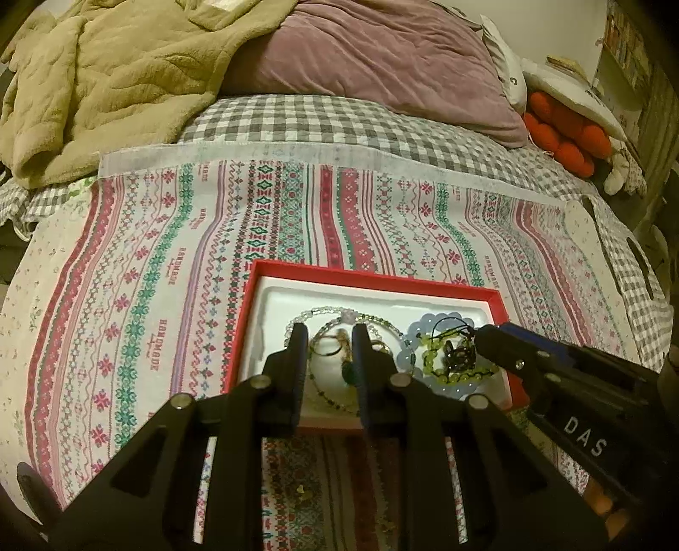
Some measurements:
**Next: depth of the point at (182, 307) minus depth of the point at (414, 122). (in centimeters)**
-23.4 cm

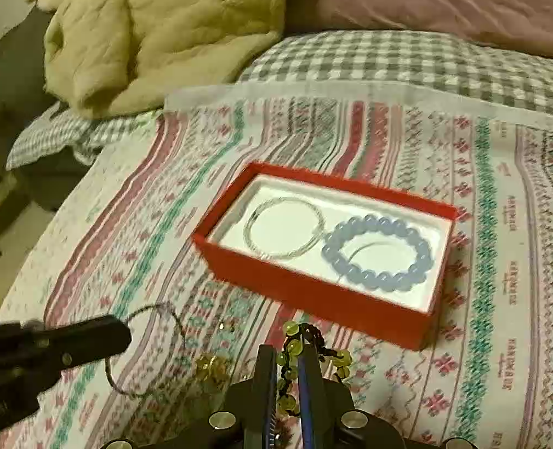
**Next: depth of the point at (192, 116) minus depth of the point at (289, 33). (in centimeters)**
-12.0 cm

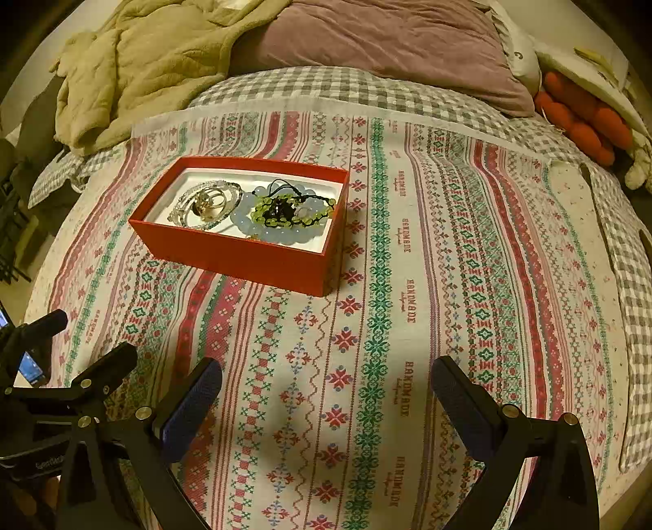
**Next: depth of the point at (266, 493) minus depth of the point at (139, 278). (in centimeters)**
-7.7 cm

